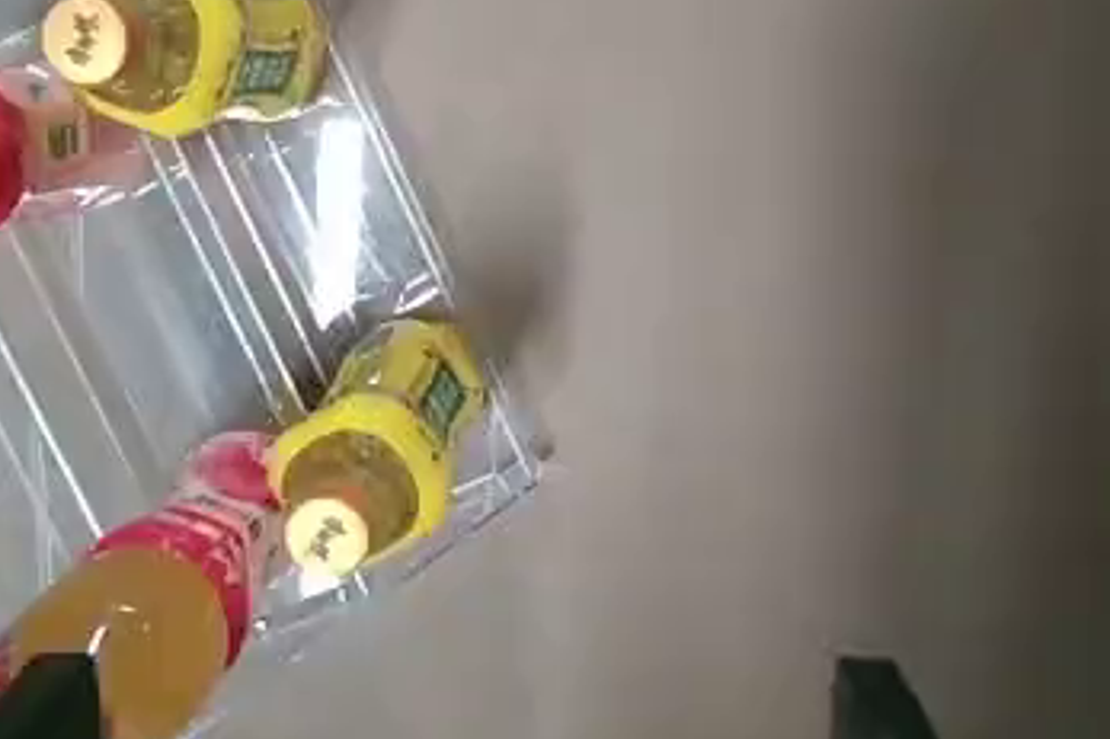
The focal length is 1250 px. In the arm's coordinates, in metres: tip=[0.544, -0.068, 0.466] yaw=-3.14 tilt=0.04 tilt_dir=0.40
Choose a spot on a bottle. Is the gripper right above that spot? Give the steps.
Bottle: pixel (359, 471)
Where the gripper would land: (573, 243)
Offset right in the image: about -0.071 m
Offset up in the image: about -0.060 m
Image right, in the arm's axes = (cos(yaw), sin(yaw)) = (cos(-3.14), sin(-3.14)) = (-1.000, -0.002)
Image up, in the arm's axes = (-sin(yaw), cos(yaw)) = (0.002, -1.000)
Move = offset right * image right + offset up * image up = -0.071 * (-1.000, -0.002) + (-0.060) * (0.002, -1.000) = (0.071, 0.060) m
New position = tip + move = (0.544, -0.068) + (0.071, 0.060) = (0.615, -0.008) m
Length of the move = sqrt(0.071^2 + 0.060^2) = 0.093 m
Lined up (within 0.02 m)? 0.093 >= 0.02, so no
